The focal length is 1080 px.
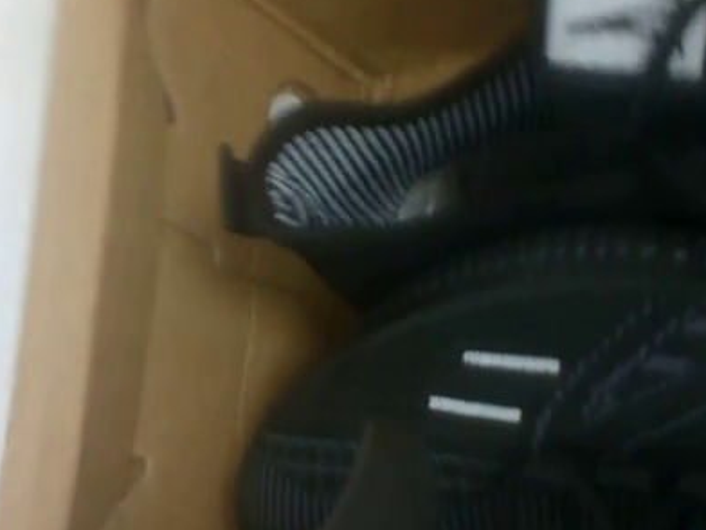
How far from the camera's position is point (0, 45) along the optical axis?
1.826 feet

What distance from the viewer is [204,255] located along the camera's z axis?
0.297 meters

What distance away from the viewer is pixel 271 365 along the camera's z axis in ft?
1.031

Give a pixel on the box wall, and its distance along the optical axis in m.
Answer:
(101, 294), 0.266 m

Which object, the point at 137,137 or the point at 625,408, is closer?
the point at 625,408

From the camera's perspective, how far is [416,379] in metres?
0.241

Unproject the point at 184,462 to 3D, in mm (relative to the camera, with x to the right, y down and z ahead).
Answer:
(-44, 52, 282)

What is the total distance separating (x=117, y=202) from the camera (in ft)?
0.901

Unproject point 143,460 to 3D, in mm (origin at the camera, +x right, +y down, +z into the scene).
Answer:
(-53, 49, 270)

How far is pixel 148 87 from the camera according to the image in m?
0.288

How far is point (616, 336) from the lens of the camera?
8.46 inches

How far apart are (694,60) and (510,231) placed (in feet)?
0.187

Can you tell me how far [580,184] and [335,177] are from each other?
0.199ft

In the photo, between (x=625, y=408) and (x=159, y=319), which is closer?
(x=625, y=408)

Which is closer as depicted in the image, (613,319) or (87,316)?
(613,319)

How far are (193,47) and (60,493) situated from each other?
0.127 m

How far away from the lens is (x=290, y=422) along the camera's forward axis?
26.9 cm

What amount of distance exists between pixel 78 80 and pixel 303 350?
10.3 centimetres
